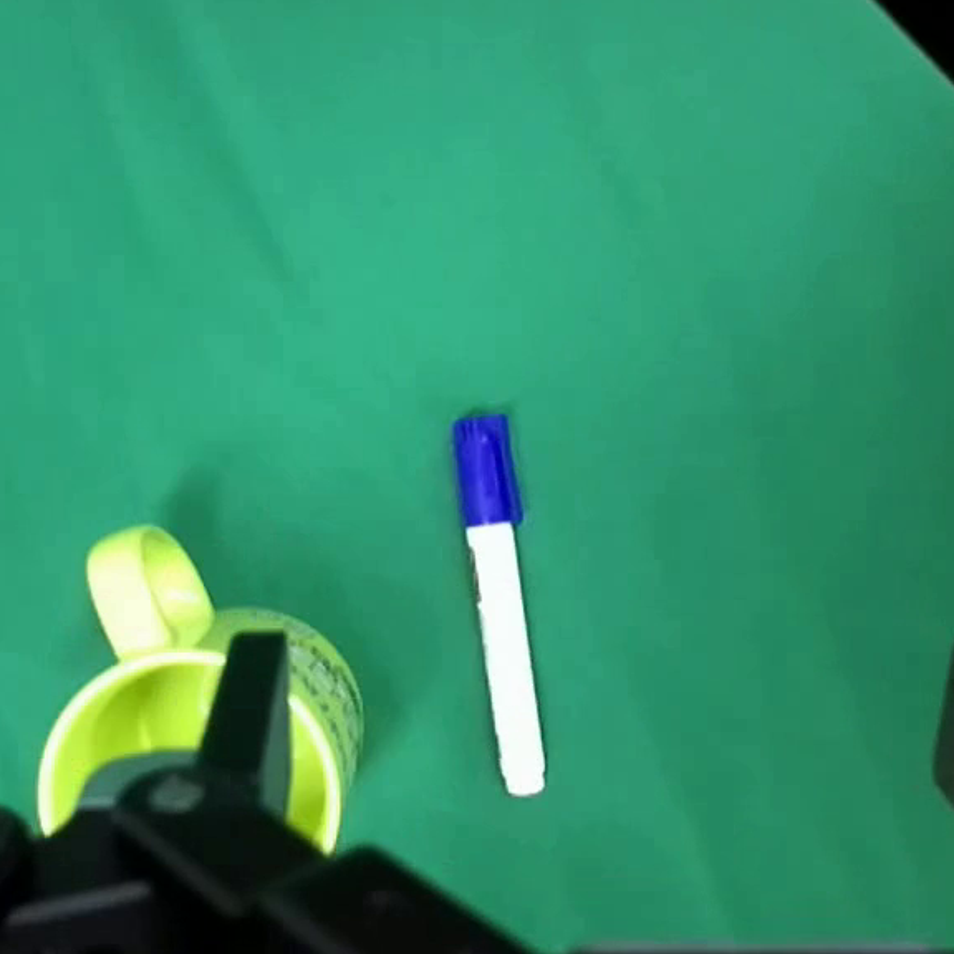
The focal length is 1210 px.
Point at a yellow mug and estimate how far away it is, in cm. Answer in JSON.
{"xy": [134, 588], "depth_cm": 36.0}
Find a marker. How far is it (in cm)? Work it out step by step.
Position in the image: (481, 431)
Endpoints: (478, 417), (533, 794)
Span in the image = sqrt((533 - 478)**2 + (794 - 417)**2) = 381 px
Actual span ~ 13.1 cm
Distance from the camera = focal length * actual span / span in the image = 1210 * 13.1 / 381 = 41.6 cm
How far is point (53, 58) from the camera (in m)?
0.414
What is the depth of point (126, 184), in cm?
41.7
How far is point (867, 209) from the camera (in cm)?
40.3
